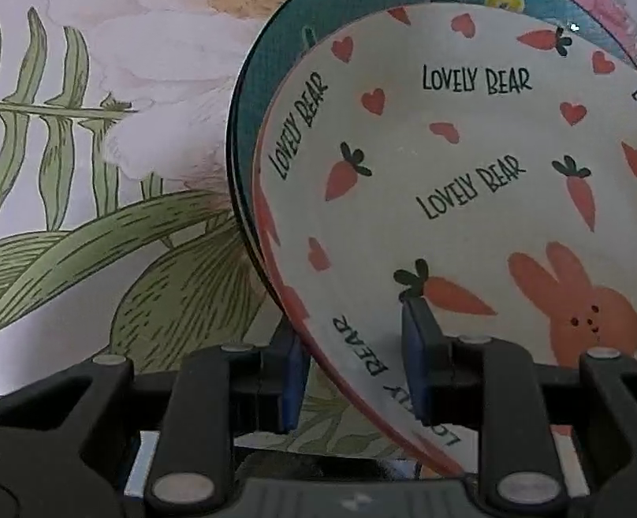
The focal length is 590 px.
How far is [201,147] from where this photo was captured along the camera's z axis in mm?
235

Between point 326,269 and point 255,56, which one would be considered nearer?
point 326,269

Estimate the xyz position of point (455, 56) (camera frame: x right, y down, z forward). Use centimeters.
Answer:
(5.0, -7.3, 20.2)

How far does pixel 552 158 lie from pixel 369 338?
0.353 ft

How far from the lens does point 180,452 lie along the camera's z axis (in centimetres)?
7.2

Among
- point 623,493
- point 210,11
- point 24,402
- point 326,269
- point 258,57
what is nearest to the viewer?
point 623,493

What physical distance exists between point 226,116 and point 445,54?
0.095 meters

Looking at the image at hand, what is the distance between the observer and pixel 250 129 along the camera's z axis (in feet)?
0.624

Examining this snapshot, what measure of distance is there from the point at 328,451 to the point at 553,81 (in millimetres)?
168

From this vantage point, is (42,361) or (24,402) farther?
(42,361)

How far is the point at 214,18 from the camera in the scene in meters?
0.251

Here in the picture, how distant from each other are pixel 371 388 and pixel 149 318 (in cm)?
10.8

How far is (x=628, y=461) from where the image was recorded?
6.5 cm

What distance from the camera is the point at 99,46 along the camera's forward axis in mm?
236

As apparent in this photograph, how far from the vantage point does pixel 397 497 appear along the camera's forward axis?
0.064 metres

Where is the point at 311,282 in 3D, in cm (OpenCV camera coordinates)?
(-0.2, 0.6, 14.9)

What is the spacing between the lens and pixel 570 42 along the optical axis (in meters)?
0.211
